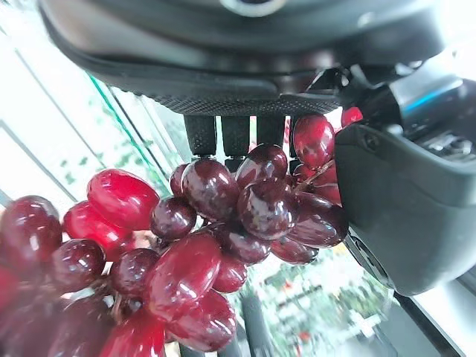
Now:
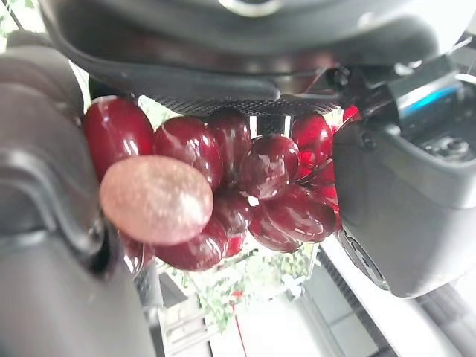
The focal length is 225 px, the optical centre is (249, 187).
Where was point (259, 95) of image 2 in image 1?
on the gripper
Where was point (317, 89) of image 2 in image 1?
on the gripper
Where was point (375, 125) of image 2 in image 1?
on the gripper
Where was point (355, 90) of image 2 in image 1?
on the gripper
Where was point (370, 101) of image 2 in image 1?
on the gripper
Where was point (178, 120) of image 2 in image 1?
moved
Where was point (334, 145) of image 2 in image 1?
on the gripper
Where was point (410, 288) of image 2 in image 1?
on the gripper
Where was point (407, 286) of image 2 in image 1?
on the gripper
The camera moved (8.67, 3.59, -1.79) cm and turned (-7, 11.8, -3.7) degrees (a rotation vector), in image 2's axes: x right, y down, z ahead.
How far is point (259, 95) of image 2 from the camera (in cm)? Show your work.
In image 1: it moves with the camera, so can't triangulate
Estimated depth ≈ 6.6 cm
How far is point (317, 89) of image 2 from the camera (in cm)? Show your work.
In image 1: it moves with the camera, so can't triangulate
Estimated depth ≈ 7.5 cm
